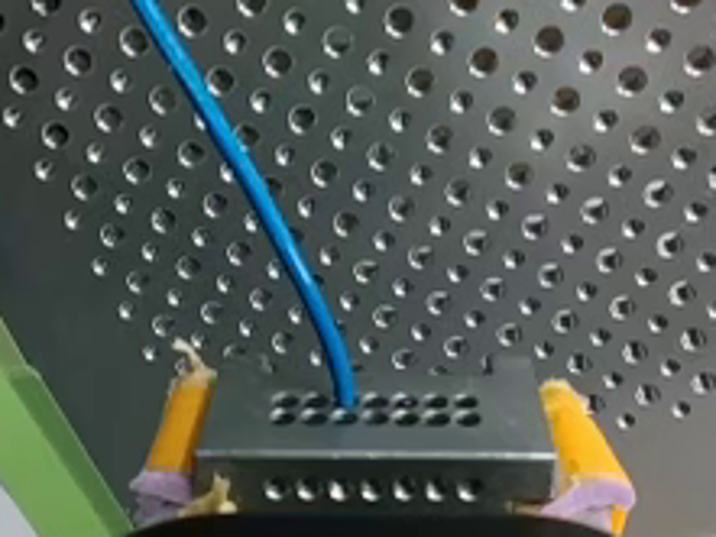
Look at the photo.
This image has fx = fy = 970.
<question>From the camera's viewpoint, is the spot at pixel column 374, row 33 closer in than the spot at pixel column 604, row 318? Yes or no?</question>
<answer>yes</answer>
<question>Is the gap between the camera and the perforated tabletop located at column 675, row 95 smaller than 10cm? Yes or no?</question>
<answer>no</answer>
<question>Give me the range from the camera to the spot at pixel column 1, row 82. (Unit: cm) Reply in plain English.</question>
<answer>The camera is separated from the spot at pixel column 1, row 82 by 30.4cm.</answer>
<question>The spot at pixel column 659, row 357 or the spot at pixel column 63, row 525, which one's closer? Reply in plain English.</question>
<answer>Looking at the spot at pixel column 63, row 525 and the spot at pixel column 659, row 357, what sits nearer the lens is the spot at pixel column 659, row 357.</answer>
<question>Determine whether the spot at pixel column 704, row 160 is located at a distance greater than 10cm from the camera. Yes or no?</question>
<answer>yes</answer>
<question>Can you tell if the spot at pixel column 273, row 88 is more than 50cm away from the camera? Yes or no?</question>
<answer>no</answer>
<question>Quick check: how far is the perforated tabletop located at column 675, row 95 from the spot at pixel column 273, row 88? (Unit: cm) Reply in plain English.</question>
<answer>The distance from the perforated tabletop located at column 675, row 95 to the spot at pixel column 273, row 88 is 12.3cm.</answer>
